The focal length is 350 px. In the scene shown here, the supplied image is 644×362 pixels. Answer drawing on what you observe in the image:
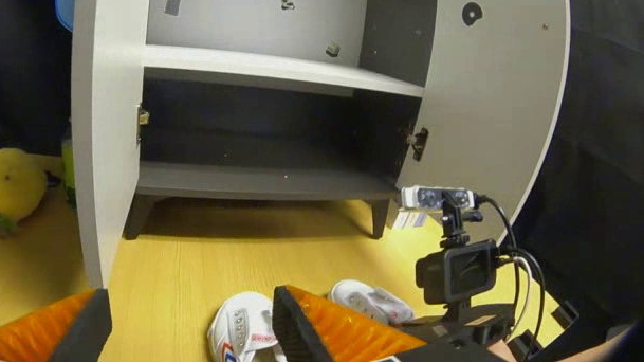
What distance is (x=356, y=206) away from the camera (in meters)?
0.762

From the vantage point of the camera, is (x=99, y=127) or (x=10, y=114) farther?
(x=10, y=114)

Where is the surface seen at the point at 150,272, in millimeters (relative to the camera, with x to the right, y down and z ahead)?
(-232, 158, 426)

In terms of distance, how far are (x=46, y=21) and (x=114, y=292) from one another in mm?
689

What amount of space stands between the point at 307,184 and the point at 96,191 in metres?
0.379

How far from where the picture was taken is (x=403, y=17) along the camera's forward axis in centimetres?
58.0

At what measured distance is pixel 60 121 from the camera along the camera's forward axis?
0.613m

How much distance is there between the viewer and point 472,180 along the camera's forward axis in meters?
0.466

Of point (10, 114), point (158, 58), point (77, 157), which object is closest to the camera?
point (77, 157)

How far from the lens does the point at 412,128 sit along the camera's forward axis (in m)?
0.583

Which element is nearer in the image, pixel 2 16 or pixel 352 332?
pixel 352 332

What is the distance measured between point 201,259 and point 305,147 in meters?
0.336

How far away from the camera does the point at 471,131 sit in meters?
0.466

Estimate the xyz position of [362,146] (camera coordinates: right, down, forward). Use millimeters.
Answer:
(89, -80, 732)

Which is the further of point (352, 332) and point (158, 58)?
point (158, 58)

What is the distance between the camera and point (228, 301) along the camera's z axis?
389 millimetres

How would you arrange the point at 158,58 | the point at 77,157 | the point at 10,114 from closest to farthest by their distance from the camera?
1. the point at 77,157
2. the point at 158,58
3. the point at 10,114

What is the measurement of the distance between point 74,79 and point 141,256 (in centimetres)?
38.3

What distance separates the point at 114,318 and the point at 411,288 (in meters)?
0.454

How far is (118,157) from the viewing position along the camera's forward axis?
0.262m

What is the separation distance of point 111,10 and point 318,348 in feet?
0.810

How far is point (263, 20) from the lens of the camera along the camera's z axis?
2.087 ft

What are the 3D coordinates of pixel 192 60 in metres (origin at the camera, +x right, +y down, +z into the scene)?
(-0.157, -0.174, 0.380)
